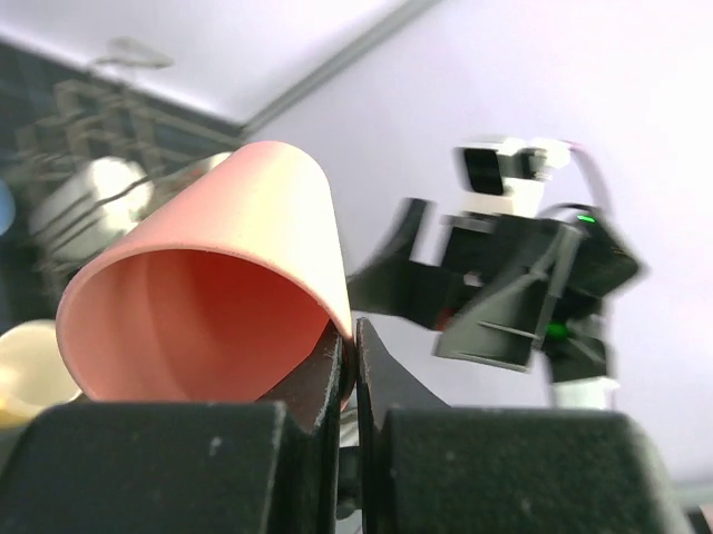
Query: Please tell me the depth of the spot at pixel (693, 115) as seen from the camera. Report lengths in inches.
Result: about 27.2 in
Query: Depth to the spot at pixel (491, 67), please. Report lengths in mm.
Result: about 825 mm
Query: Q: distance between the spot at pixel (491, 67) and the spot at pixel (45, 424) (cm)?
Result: about 92.9 cm
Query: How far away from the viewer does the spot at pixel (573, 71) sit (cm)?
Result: about 76.5 cm
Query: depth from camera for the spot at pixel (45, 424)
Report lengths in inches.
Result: about 1.3 in
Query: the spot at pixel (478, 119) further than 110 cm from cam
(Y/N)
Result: N
